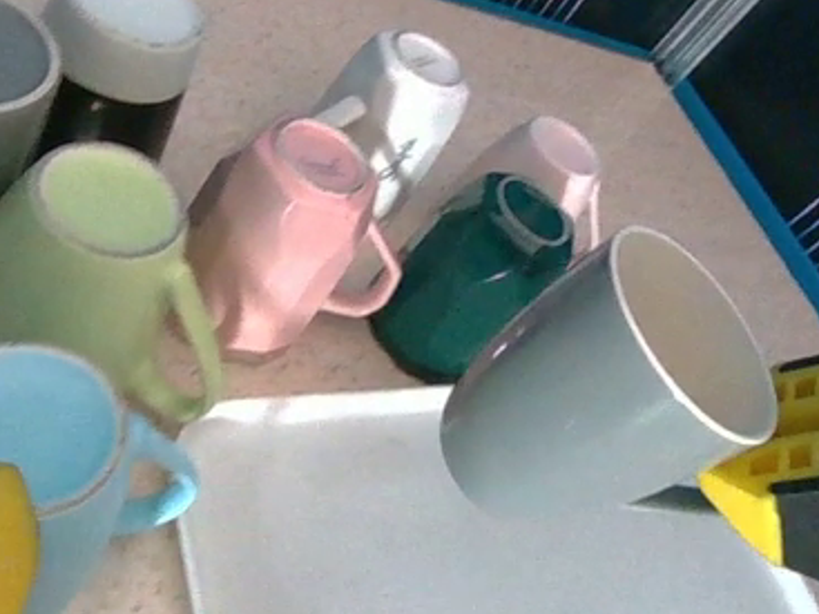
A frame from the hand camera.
Question: Please estimate how far the light blue mug @ (x=27, y=405) lies ahead of the gripper tips along its pointing axis. I need it in cm. Round it. Just the number.
Answer: 13

Question: What lateral offset separates the light blue mug @ (x=27, y=405) from the gripper's fingertips? I need it in cm. Round it. Just the number. Count right as positive.
Answer: -13

Question: Does the white mug @ (x=398, y=97) sit on the left-hand side of the gripper in this picture?
Answer: Yes.

Question: Would the white mug @ (x=398, y=97) remain out ahead of the end effector after it moves 90 centimetres forward?
Answer: No.

